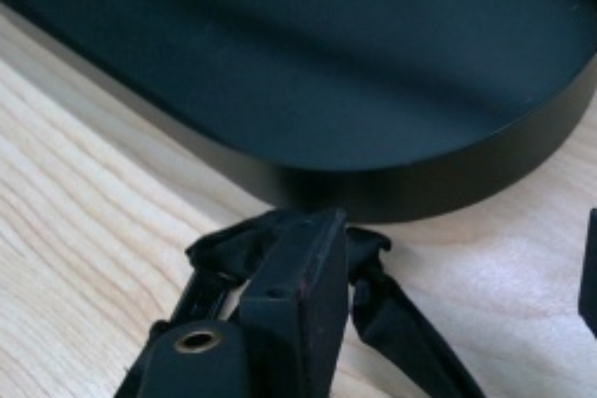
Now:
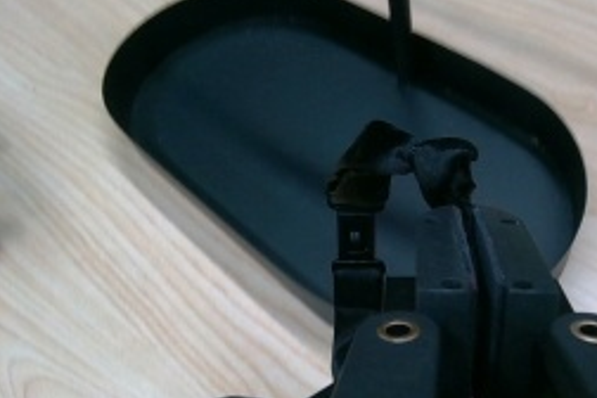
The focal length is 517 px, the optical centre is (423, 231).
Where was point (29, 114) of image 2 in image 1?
out of view
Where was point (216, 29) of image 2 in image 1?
out of view
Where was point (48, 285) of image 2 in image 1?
out of view
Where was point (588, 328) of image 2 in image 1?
on the gripper
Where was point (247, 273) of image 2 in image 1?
[150, 148]
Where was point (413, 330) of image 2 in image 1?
on the gripper
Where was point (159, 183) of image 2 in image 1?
[33, 51]
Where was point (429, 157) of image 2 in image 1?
moved
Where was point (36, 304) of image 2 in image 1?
out of view
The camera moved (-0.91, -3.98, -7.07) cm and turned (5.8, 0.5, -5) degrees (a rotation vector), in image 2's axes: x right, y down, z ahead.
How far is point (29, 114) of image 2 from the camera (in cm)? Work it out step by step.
Same point in image 1: out of view, so can't triangulate
Depth by eye: about 32.5 cm
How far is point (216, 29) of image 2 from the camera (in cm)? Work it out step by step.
Same point in image 1: out of view, so can't triangulate
Depth by eye: about 35.6 cm
